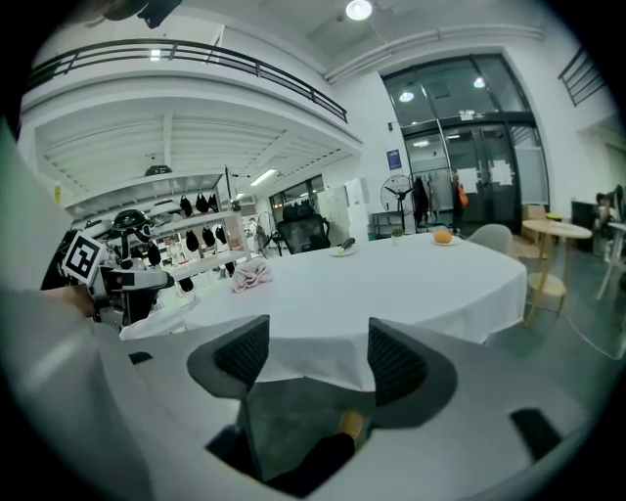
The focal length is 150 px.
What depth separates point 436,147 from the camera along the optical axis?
7.513 ft

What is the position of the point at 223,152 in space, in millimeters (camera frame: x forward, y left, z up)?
(2290, 1770, 1846)

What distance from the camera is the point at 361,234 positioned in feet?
11.151

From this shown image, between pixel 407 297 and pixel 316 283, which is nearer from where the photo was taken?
pixel 407 297

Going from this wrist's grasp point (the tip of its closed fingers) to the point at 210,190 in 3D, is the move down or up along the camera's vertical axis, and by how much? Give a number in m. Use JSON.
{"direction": "up", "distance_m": 0.751}

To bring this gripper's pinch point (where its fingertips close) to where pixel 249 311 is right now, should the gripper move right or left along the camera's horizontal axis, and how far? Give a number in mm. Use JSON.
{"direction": "left", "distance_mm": 179}

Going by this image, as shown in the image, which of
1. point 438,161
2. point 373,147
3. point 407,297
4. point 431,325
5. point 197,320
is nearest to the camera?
point 431,325

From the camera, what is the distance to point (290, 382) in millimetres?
330

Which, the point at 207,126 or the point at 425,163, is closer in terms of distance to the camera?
the point at 207,126

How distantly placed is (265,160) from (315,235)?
95.18 inches

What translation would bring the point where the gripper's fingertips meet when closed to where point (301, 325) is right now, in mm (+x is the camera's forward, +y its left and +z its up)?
(192, 22, -116)

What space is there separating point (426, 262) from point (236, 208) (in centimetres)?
144.7

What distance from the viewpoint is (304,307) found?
0.362 meters

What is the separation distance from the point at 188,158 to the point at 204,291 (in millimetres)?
2440

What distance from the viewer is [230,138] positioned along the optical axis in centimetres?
197.2

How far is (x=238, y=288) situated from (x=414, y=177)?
375.8cm

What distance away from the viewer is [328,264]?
63.6 centimetres

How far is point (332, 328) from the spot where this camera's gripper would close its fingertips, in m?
0.204

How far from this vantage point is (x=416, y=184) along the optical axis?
2.616 meters

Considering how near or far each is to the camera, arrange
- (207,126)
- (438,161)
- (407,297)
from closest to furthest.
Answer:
(407,297) < (207,126) < (438,161)

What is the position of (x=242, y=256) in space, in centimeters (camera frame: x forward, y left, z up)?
(134.9, 71.1, -9.1)

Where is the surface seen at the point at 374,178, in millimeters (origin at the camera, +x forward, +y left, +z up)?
(3223, -1418, 1660)

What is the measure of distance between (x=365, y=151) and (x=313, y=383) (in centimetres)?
412.4

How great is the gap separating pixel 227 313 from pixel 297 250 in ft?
3.632

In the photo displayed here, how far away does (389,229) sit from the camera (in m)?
3.267

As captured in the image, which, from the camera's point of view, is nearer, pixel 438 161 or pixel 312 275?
pixel 312 275

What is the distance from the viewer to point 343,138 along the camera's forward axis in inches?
101.84
